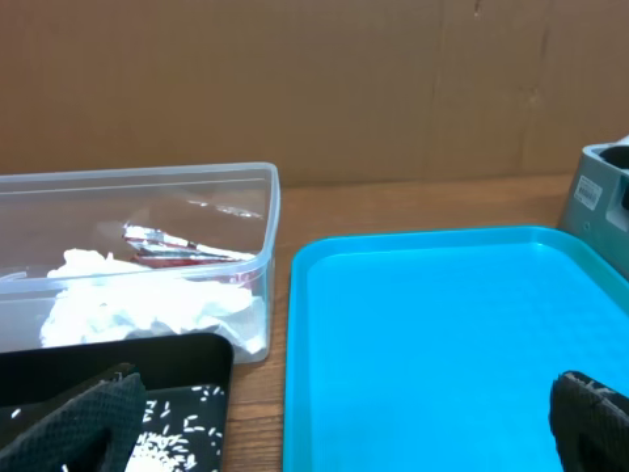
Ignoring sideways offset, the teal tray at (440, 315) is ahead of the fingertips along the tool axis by 0.231 m.
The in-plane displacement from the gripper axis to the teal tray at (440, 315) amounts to 0.078 m to the right and 0.151 m down.
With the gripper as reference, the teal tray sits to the right.
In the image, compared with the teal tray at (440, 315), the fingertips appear lower.
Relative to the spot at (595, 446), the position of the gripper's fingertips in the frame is higher.
